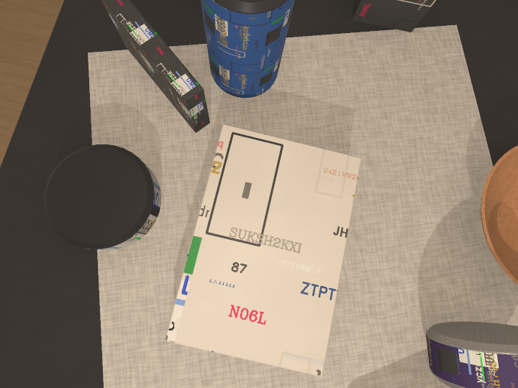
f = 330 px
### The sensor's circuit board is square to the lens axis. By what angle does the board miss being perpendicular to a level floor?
79°

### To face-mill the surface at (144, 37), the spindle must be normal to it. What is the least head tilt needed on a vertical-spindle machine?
0°

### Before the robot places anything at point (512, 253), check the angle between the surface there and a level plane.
36°

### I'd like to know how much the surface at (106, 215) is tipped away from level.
0°

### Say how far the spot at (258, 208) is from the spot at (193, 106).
9.5 centimetres

